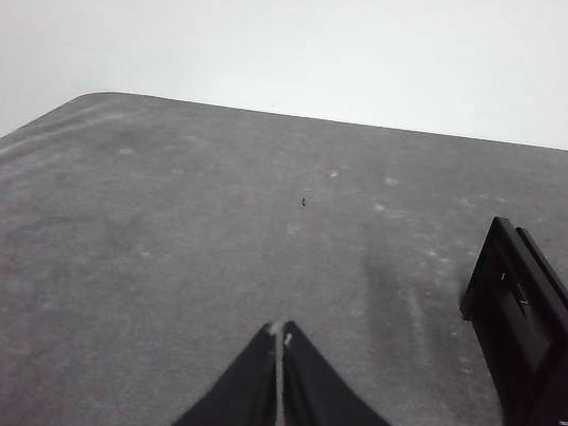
<question>Looking at this photo, is the spot at pixel (178, 339) or the spot at pixel (267, 214) farther from where the picture was taken?</question>
<answer>the spot at pixel (267, 214)</answer>
<question>How much depth separates the spot at pixel (188, 348) from the spot at pixel (376, 38), in millimetres?</question>
<answer>366 mm</answer>
<question>what is distance between the spot at pixel (487, 100) and the spot at pixel (395, 411)
(Unit: millimetres)</question>
<answer>542 mm</answer>
